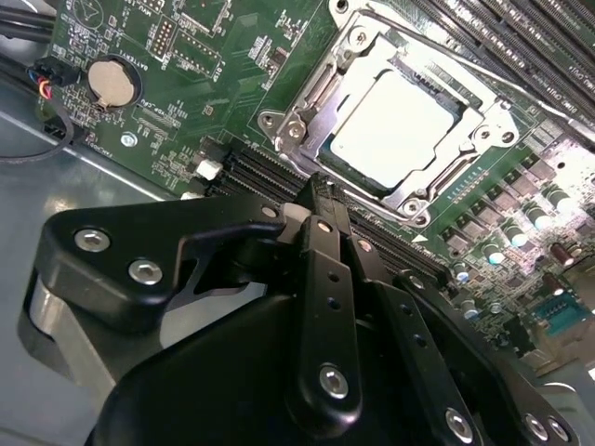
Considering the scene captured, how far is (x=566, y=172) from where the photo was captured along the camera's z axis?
17.3 centimetres

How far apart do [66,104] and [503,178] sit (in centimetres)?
21.1

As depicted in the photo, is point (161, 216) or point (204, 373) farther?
point (161, 216)

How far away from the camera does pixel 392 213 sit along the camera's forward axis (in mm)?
189

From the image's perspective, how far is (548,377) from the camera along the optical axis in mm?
210

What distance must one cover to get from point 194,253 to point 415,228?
140mm

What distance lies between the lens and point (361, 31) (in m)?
0.142

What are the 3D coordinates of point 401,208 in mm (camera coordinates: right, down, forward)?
(53, -6, 185)

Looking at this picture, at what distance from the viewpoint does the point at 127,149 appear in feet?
0.599

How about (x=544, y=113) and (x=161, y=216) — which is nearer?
(x=161, y=216)

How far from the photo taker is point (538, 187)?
0.178 metres

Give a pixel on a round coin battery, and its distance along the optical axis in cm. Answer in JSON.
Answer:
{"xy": [114, 83], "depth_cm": 15.9}

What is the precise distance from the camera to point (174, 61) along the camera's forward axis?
0.158m

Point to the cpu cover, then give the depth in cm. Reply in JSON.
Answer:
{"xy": [465, 153], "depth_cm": 16.7}

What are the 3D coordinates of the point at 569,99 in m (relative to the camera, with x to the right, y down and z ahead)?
(0.115, -0.051, 0.154)

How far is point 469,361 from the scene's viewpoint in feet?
0.311

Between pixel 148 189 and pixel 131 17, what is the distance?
79 millimetres

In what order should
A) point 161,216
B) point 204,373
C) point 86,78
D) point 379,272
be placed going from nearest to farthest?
point 204,373
point 161,216
point 379,272
point 86,78

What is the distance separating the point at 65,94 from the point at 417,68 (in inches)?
6.20
